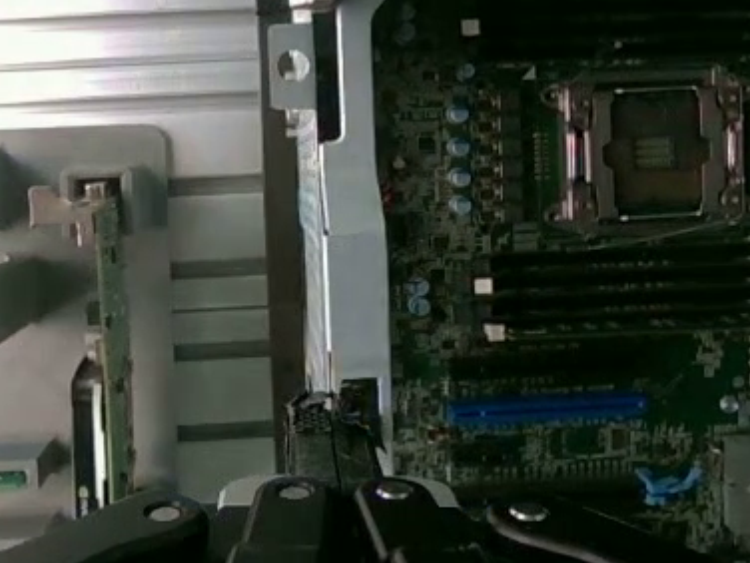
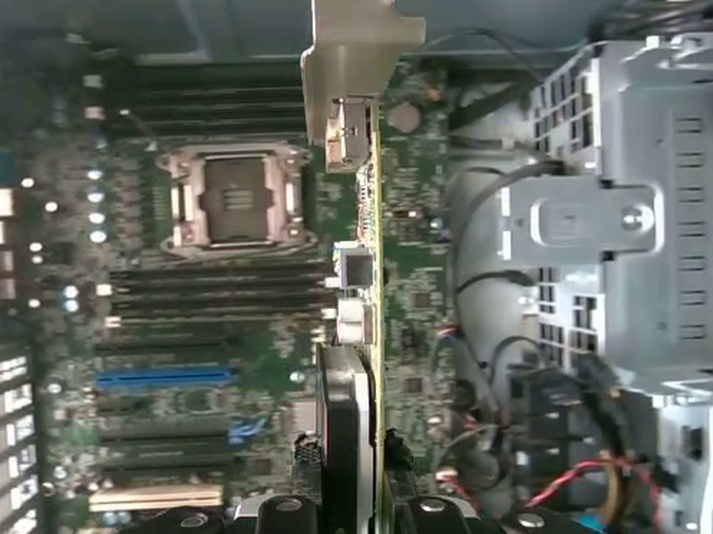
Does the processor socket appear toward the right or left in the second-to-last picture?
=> right
